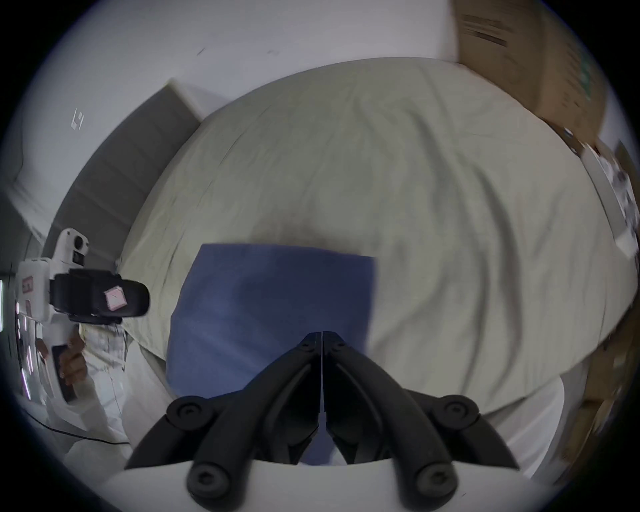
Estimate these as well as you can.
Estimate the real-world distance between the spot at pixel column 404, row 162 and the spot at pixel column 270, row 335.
The distance is about 0.269 m.
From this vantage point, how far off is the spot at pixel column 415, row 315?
Close to 0.152 m.
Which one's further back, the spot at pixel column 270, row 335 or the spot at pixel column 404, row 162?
Farther: the spot at pixel column 404, row 162
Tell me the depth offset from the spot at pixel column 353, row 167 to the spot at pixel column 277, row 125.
The spot at pixel column 277, row 125 sits 0.126 m further back.
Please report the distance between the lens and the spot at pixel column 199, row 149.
Maybe 0.498 m.
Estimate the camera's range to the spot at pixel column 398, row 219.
0.194 m, roughly.
